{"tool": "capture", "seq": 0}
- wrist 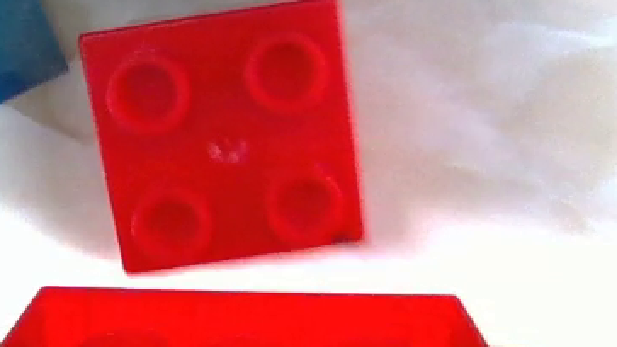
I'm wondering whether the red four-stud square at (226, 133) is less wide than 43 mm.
Yes
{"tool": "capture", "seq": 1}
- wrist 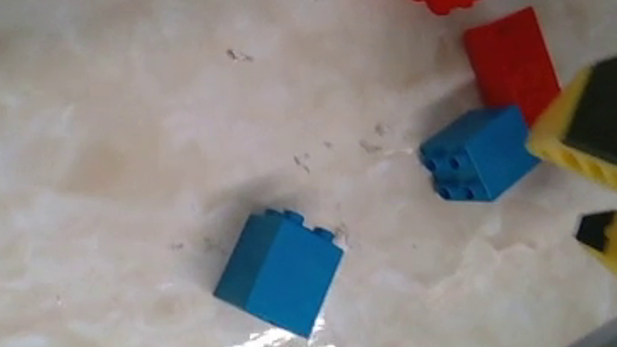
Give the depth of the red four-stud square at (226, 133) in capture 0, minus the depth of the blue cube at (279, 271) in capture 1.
-178 mm
